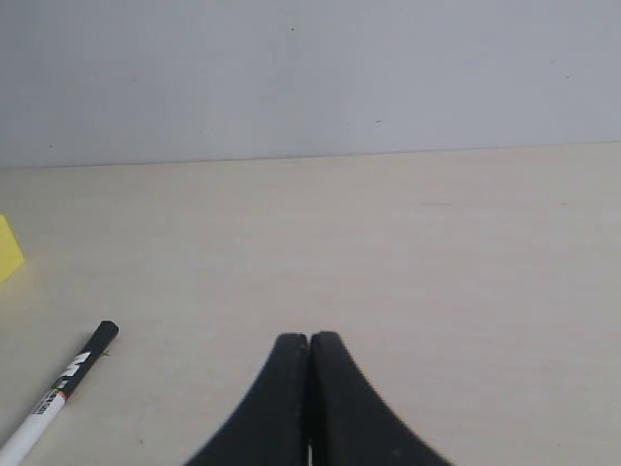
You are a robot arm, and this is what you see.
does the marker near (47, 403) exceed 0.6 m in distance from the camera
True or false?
False
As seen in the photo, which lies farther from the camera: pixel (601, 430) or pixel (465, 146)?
pixel (465, 146)
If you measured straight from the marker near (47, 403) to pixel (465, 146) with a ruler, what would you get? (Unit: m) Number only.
0.507
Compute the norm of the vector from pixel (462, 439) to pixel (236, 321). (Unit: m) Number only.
0.188
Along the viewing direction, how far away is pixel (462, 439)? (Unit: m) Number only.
0.307
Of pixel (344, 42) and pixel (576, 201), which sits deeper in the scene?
pixel (344, 42)
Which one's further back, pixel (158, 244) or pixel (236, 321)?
pixel (158, 244)
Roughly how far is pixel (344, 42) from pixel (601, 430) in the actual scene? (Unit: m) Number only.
0.467
